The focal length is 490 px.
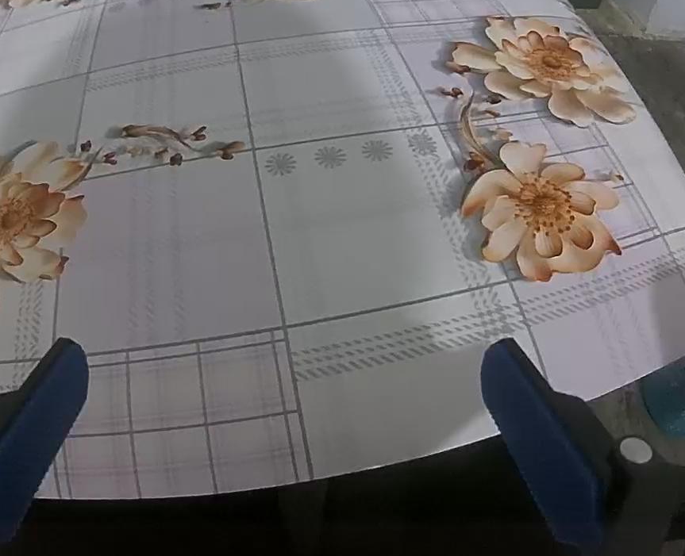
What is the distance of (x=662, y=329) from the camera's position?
0.191m

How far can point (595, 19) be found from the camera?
1.144m

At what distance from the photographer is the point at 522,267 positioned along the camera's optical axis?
0.204 m

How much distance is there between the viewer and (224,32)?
28.7cm

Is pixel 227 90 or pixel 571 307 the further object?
pixel 227 90

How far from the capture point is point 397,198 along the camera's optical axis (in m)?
0.220

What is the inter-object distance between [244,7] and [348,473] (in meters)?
0.304

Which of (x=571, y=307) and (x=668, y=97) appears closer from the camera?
(x=571, y=307)

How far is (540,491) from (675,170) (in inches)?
9.86

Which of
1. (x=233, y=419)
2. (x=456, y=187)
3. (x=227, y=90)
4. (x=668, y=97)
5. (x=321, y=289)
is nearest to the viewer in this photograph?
(x=233, y=419)

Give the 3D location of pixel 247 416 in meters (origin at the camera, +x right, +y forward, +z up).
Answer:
(-0.033, 0.171, -0.051)

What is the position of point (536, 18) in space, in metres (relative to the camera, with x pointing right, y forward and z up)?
(0.153, 0.309, 0.187)

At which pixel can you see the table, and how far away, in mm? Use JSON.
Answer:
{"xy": [200, 124], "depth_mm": 242}

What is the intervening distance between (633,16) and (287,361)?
61.51 inches

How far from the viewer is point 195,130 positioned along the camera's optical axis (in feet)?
0.787

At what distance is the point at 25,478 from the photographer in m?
0.069

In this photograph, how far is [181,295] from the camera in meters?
0.192
